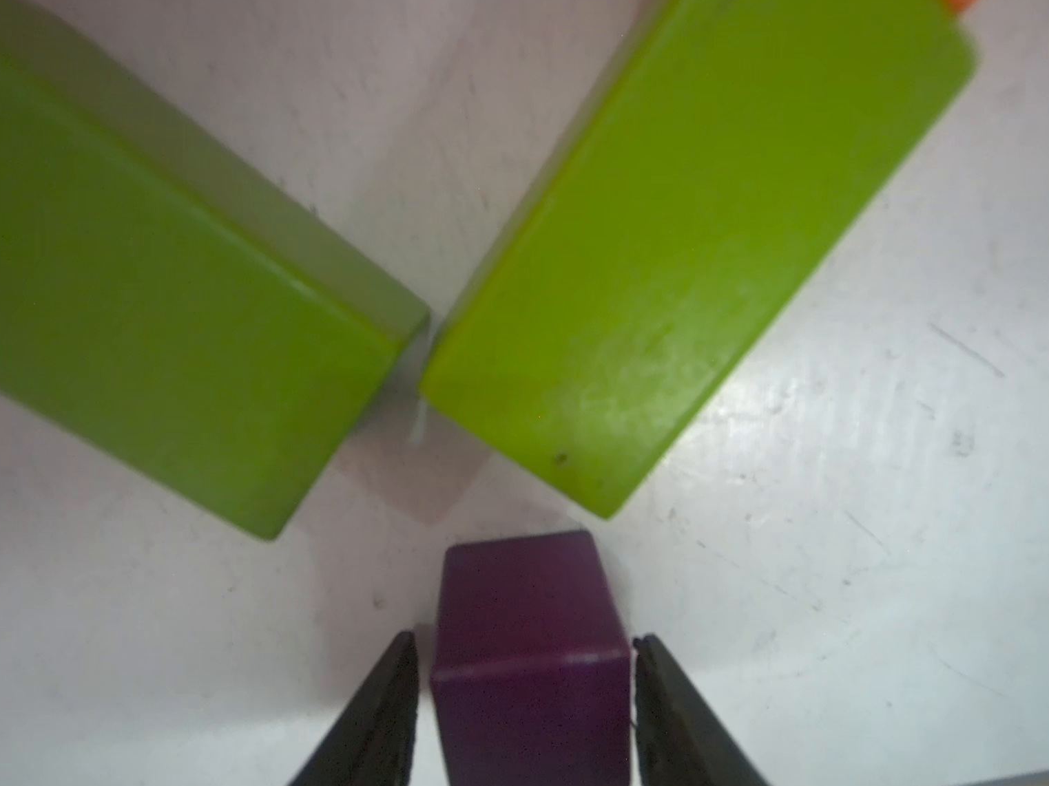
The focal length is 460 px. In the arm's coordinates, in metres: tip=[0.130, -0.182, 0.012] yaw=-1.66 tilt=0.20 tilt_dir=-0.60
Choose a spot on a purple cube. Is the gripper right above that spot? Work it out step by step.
Purple cube: at (530, 679)
Going straight down, the gripper lands at: (520, 659)
Offset right in the picture ≈ 0.000 m
Offset up in the picture ≈ 0.018 m, after correcting for the viewing angle (in raw pixels, the point is below the landing spot)
Picture right, in the arm's axes = (cos(yaw), sin(yaw)) = (cos(-1.66), sin(-1.66)) = (-0.089, -0.996)
Picture up, in the arm's axes = (-sin(yaw), cos(yaw)) = (0.996, -0.089)
Move = offset right × picture right + offset up × picture up = 0.000 × (-0.089, -0.996) + 0.018 × (0.996, -0.089) = (0.018, -0.002) m
Goal = tip + move = (0.130, -0.182) + (0.018, -0.002) = (0.148, -0.184) m
Length of the move = √(0.018² + (-0.002)²) = 0.018 m
Lined up (within 0.02 m)? 0.018 < 0.02, so yes
